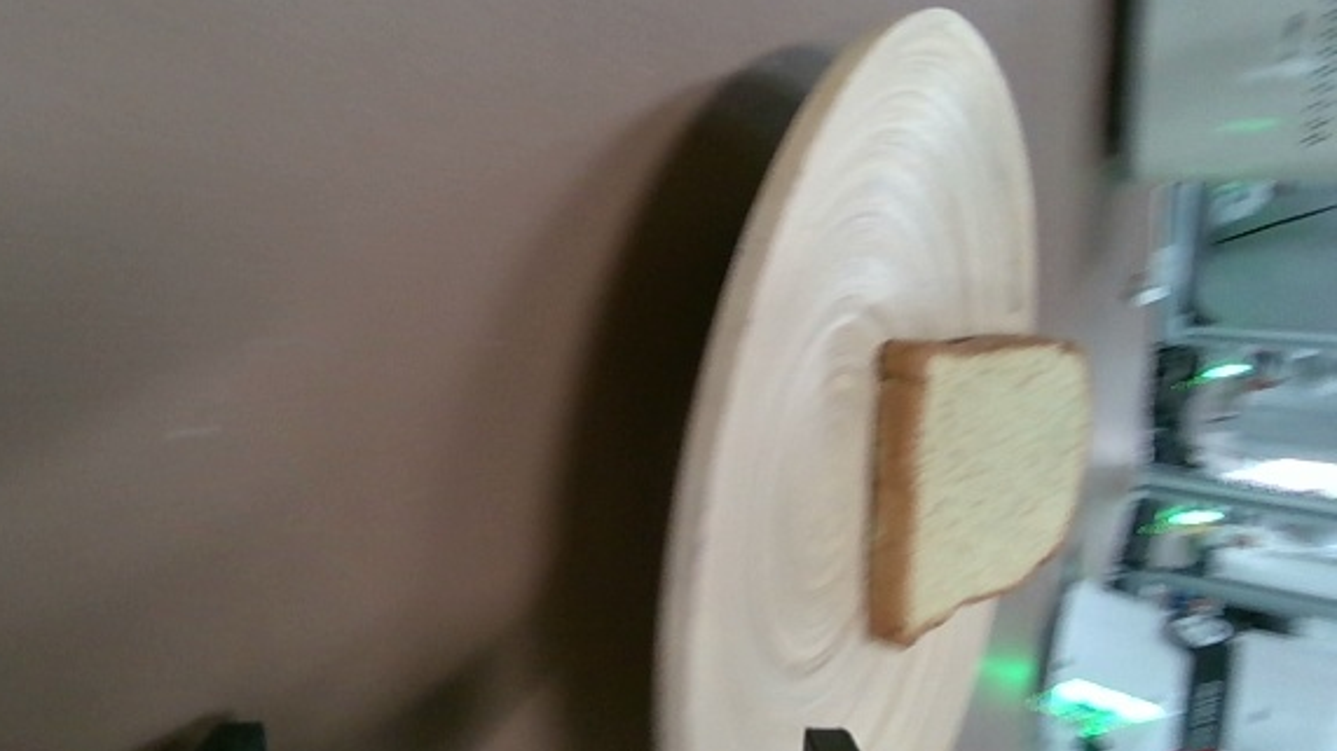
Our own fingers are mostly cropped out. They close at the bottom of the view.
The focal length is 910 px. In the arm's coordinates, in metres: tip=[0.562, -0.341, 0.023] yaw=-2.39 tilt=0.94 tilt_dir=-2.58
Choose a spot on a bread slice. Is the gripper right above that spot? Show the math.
Bread slice: pixel (986, 417)
Spot straight below the gripper: (437, 700)
Offset right in the image ≈ 0.210 m
Offset up in the image ≈ 0.018 m
Image right, in the arm's axes = (cos(yaw), sin(yaw)) = (cos(-2.39), sin(-2.39)) = (-0.731, -0.683)
Image up, in the arm's axes = (-sin(yaw), cos(yaw)) = (0.683, -0.731)
Move = offset right × image right + offset up × image up = 0.210 × (-0.731, -0.683) + 0.018 × (0.683, -0.731) = (-0.141, -0.157) m
Goal = tip + move = (0.562, -0.341) + (-0.141, -0.157) = (0.421, -0.498) m
Distance to move = √((-0.141)² + (-0.157)²) = 0.211 m
Lined up (within 0.02 m)? 0.211 ≥ 0.02, so no
